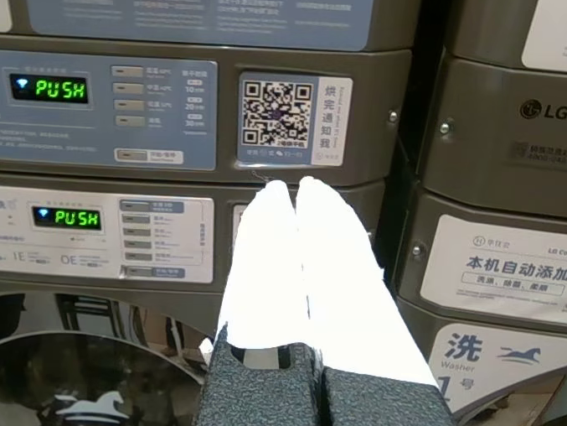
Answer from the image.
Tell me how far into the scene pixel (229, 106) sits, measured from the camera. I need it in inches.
19.2 inches

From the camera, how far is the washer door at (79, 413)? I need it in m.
0.705 metres

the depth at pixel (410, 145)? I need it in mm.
579 millimetres

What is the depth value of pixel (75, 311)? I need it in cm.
60.9 centimetres

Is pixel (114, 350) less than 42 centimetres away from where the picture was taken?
no

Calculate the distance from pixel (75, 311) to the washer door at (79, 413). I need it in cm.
18.4 centimetres

